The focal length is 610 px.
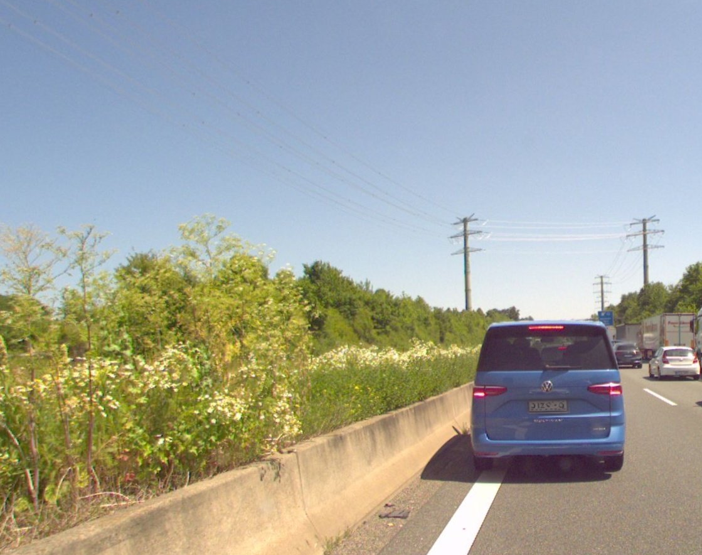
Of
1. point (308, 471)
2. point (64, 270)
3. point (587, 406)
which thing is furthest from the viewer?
point (587, 406)

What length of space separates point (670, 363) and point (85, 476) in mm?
24256

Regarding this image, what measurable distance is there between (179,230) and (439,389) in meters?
5.54

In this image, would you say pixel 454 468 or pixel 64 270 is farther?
pixel 454 468

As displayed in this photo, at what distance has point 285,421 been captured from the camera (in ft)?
15.0

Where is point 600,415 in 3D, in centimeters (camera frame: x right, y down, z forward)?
(280, 153, 639)

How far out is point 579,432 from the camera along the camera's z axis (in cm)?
645

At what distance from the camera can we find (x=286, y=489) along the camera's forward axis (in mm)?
4543

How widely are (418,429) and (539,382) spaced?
6.97 feet

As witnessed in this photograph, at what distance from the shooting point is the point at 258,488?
14.0 feet

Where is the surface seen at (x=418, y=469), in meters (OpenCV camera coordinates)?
(0.81, 2.29, 7.30)

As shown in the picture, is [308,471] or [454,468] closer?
[308,471]

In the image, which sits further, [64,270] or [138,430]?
[138,430]

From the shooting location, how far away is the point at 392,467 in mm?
6759

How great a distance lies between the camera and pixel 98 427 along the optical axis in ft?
12.3

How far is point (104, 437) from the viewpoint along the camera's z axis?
375cm

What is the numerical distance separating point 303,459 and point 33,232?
7.39 ft

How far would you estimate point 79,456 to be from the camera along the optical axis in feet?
13.4

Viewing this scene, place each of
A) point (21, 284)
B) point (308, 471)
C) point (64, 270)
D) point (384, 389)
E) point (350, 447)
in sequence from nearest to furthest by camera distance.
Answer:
point (21, 284) < point (64, 270) < point (308, 471) < point (350, 447) < point (384, 389)

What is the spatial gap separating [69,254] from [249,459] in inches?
63.0

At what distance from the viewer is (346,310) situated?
81.5 meters

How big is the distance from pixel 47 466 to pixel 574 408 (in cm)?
490

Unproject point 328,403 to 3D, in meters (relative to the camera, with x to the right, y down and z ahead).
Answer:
(-0.18, 1.27, 6.47)
